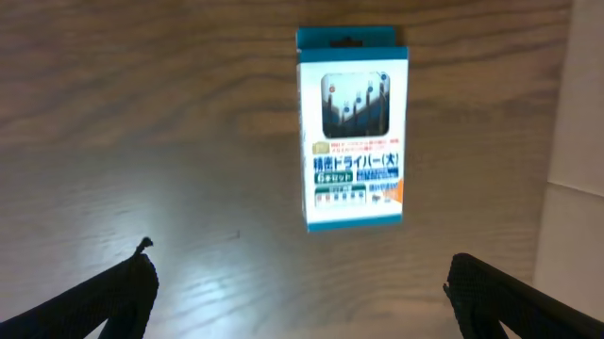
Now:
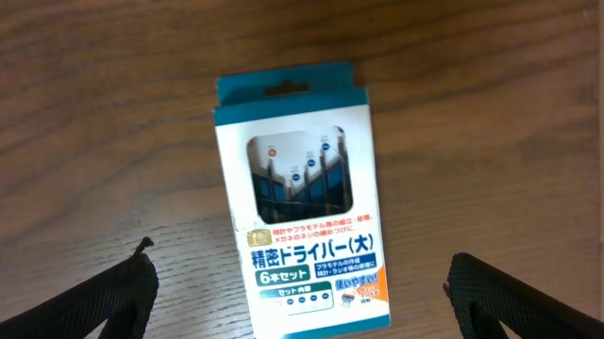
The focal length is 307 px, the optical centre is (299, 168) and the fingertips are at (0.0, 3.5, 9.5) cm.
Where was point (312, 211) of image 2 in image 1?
[357, 133]
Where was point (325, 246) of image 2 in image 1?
[365, 158]
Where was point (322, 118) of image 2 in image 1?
[375, 65]
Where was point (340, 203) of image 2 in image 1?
[377, 130]
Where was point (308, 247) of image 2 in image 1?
[354, 158]
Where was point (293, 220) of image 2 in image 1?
[346, 137]
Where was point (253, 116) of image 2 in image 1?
[326, 58]
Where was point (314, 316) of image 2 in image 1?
[351, 209]
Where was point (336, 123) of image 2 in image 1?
[384, 70]
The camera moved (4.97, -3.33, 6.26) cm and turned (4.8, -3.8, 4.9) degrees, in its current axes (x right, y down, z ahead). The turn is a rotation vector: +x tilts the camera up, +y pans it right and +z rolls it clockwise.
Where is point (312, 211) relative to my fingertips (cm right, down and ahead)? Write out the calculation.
Same point in image 1: (357, 133)
Lens distortion: small
With the camera's turn undone = (357, 133) rotated by (-4.8, 3.8, -4.9) degrees = (376, 153)
Parallax in x = 376 − 312 = 64 px
Pixels from centre = 376 − 299 = 77 px
Depth = (focal length × move right − pixels from centre × move ahead) / parallax = (307 × 4.97 − 77 × 6.26) / 64 = (1525.79 − 482.02) / 64 = 1043.77 / 64 = 16.3 cm
Right of the camera = (x − centre x) × depth / focal length = (312 − 299) × 16.3 / 307 = 0.7 cm
Down from the camera = (y − centre y) × depth / focal length = (211 − 168) × 16.3 / 307 = 2.3 cm
From the fingertips = (right, down, depth) − fingertips = (0.7, 2.3, 16.3) − (0.0, 3.5, 9.5) = (0.7, -1.2, 6.8) cm
Between the fingers? no
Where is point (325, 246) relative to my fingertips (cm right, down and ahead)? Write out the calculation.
Same point in image 1: (365, 158)
Lens distortion: small
With the camera's turn undone = (365, 158) rotated by (-4.8, 3.8, -4.9) degrees = (387, 177)
Parallax in y = 177 − 246 = -69 px
Pixels from centre = 177 − 168 = 9 px
Depth = (focal length × move down − pixels from centre × move ahead) / parallax = (307 × (-3.33) − 9 × 6.26) / (-69) = (-1022.31 − 56.34) / (-69) = -1078.65 / (-69) = 15.6 cm
Right of the camera = (x − centre x) × depth / focal length = (325 − 299) × 15.6 / 307 = 1.3 cm
Down from the camera = (y − centre y) × depth / focal length = (246 − 168) × 15.6 / 307 = 4.0 cm
From the fingertips = (right, down, depth) − fingertips = (1.3, 4.0, 15.6) − (0.0, 3.5, 9.5) = (1.3, 0.5, 6.1) cm
Between the fingers? no
